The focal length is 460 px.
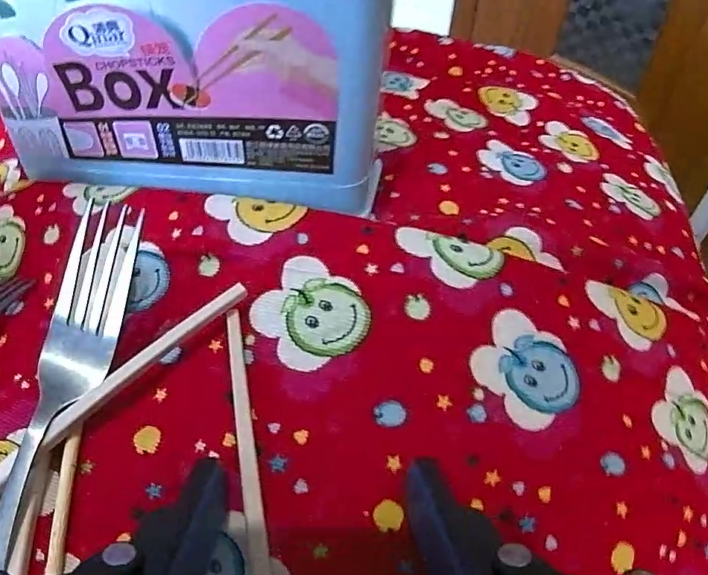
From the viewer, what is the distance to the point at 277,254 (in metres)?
0.161

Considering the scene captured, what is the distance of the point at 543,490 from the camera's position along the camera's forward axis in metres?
0.115

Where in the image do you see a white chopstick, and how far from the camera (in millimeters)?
[250,454], 115 millimeters

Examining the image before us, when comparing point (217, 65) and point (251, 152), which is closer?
point (217, 65)

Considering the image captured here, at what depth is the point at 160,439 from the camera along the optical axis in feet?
0.396

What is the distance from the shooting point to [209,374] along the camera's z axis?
13.5 cm

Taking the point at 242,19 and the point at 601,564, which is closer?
the point at 601,564

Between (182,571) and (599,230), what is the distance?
0.225 meters

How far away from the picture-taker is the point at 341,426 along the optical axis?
127 millimetres

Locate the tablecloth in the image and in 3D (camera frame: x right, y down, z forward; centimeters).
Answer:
(536, 283), at (6.7, -0.3, 15.9)

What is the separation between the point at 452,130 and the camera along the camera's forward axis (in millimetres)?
257

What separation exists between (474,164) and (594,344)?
124 mm

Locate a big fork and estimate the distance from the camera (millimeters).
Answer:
[82, 342], 123 millimeters

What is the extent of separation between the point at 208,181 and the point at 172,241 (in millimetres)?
34

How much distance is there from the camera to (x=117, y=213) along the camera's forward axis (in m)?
0.168

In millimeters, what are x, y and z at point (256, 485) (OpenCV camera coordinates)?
(-25, 52, 110)

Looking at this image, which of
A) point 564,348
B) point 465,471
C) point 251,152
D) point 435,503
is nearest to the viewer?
point 435,503

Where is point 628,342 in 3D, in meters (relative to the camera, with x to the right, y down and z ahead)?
(0.103, 0.017, 0.149)

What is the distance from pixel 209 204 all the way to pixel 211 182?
0.016 m

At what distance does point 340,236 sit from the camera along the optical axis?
0.166 metres
